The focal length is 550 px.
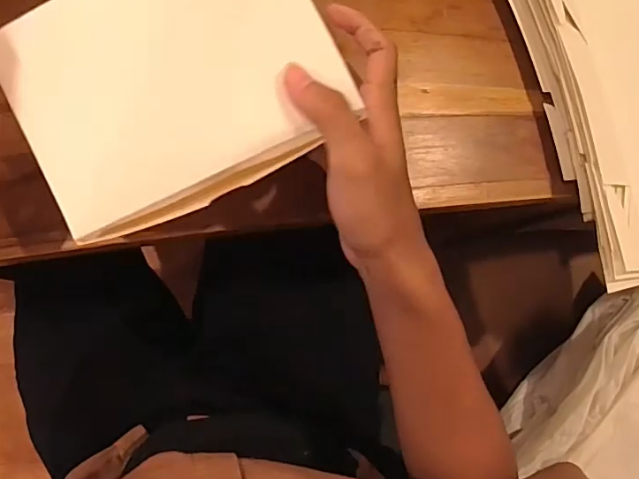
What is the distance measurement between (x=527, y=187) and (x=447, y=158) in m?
0.071

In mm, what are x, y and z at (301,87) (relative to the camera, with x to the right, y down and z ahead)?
(-6, -72, 256)

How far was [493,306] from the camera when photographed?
0.689 metres

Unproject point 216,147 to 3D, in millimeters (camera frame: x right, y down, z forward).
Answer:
(-48, -45, 258)

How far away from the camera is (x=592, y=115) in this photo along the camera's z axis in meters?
0.372

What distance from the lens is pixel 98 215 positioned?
0.251 metres

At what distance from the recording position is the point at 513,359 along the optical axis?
66.7 centimetres

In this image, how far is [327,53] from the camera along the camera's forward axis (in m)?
0.264

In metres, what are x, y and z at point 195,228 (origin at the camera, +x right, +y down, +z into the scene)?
(-0.079, -0.007, 0.340)

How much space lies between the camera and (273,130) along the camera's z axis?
263 mm

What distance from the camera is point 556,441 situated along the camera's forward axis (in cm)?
48.0

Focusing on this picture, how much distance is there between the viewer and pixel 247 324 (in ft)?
1.926

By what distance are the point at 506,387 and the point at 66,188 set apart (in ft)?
1.940

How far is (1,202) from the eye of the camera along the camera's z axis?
0.317m
